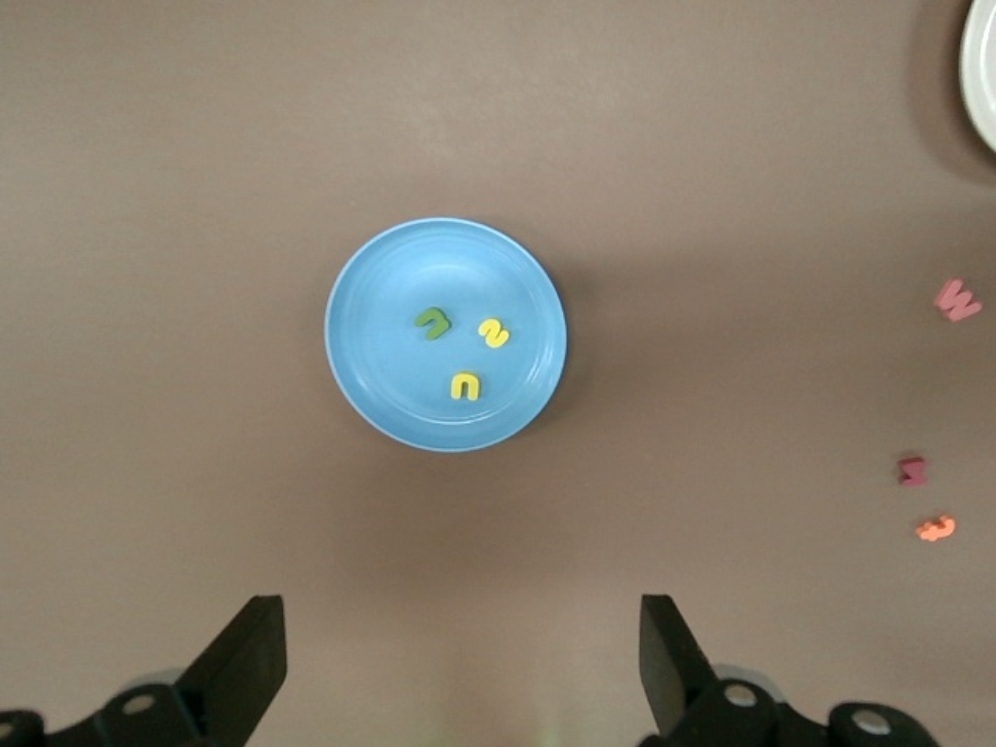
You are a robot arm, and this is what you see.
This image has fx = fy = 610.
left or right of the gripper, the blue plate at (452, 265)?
Left
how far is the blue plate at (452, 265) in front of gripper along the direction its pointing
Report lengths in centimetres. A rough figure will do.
Roughly 34 centimetres
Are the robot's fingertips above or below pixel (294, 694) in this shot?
Above
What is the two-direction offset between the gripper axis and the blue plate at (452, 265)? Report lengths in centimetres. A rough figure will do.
Left by 3 centimetres, then up by 13 centimetres
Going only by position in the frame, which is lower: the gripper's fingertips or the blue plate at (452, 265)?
The gripper's fingertips
